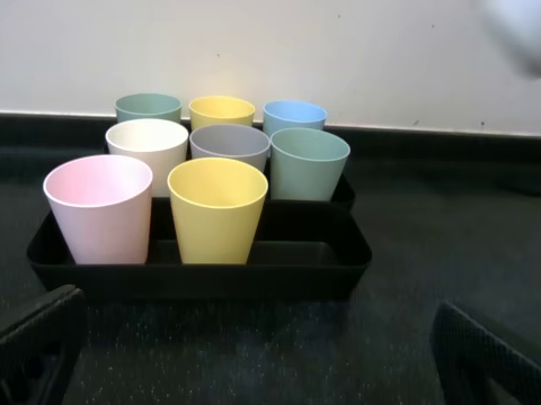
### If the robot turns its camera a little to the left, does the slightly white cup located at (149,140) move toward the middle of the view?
yes

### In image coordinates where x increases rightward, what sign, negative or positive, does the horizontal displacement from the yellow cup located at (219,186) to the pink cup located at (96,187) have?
negative

